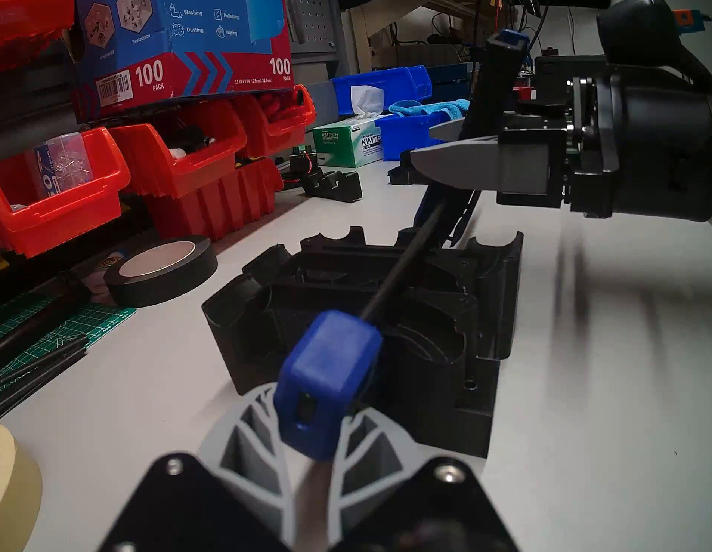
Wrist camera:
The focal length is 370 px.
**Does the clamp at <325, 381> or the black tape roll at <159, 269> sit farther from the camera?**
the black tape roll

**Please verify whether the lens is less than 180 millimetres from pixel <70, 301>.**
no

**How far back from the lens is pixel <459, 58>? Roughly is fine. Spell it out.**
one thousand two hundred twenty-eight millimetres

